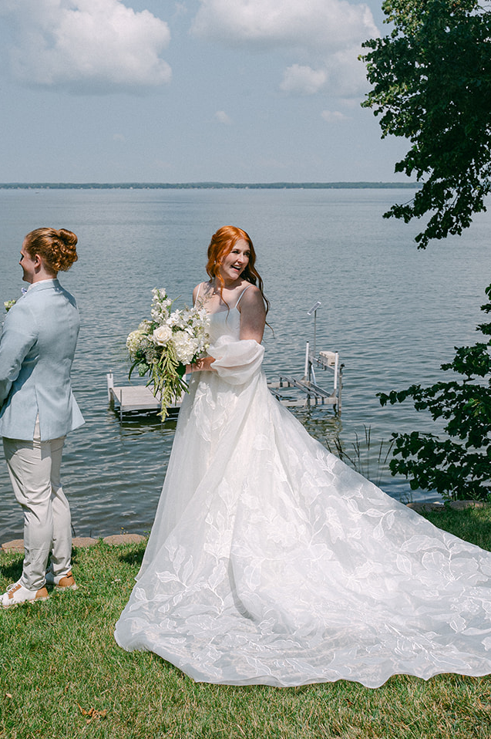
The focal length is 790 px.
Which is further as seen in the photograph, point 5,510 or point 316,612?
point 5,510

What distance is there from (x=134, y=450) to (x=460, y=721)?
1710 cm

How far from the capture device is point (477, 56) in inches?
524

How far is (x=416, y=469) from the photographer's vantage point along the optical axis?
11.6 m

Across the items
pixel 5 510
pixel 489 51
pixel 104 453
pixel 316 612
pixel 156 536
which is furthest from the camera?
pixel 104 453

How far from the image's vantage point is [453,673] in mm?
4795

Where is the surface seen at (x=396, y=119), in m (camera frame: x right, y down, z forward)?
(2.86, -4.72, 14.63)

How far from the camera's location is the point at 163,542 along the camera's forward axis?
6.10m

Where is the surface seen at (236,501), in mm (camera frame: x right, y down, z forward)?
(-71, 950, 5975)

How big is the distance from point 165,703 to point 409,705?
1.33m

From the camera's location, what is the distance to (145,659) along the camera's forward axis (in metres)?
5.17

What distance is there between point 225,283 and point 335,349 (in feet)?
84.1

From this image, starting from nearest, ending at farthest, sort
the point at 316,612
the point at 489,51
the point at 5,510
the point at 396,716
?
the point at 396,716 < the point at 316,612 < the point at 489,51 < the point at 5,510

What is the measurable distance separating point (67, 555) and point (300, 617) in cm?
215

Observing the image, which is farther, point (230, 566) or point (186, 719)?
point (230, 566)

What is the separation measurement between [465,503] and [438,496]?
658 cm

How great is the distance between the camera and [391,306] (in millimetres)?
42985

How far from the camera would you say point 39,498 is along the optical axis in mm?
6124

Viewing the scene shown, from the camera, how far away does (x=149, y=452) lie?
20.8m

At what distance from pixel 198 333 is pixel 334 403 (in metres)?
19.1

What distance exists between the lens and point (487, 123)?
1383cm

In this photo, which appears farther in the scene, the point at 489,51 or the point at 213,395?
the point at 489,51

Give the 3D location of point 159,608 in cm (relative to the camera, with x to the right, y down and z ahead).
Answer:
(-58, 160, 559)
